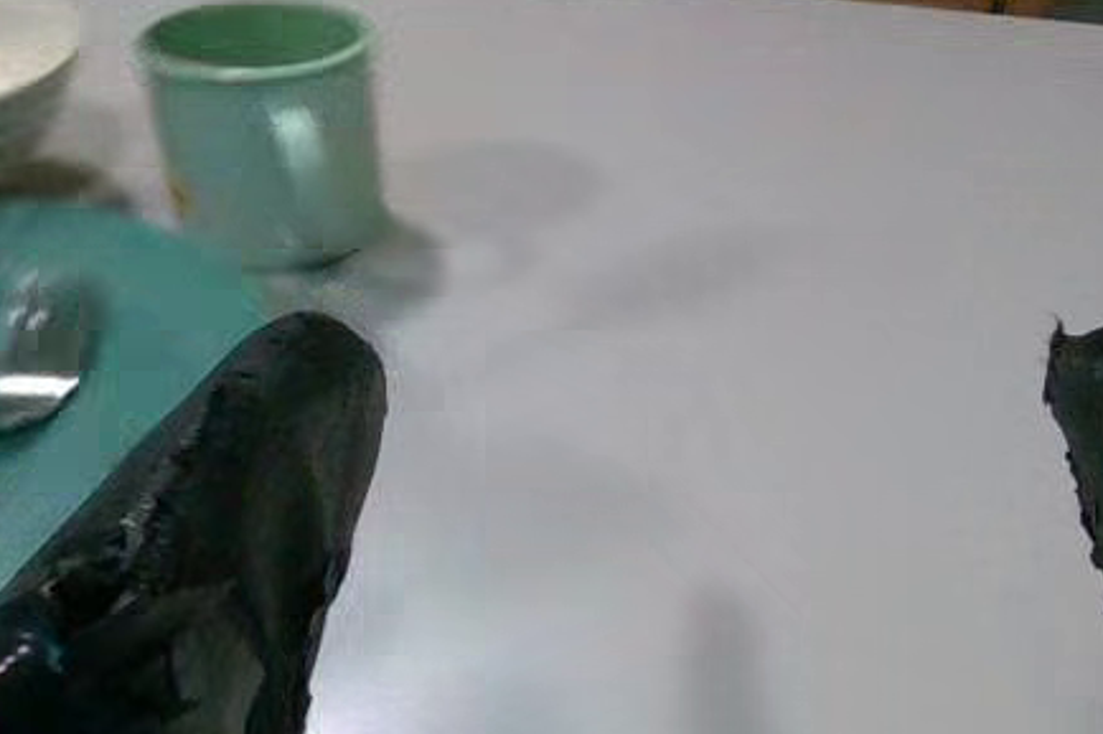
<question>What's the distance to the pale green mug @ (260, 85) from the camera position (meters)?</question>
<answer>0.33 m</answer>
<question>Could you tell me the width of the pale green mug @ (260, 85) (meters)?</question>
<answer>0.07 m</answer>
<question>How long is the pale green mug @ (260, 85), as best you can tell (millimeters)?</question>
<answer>100 mm</answer>
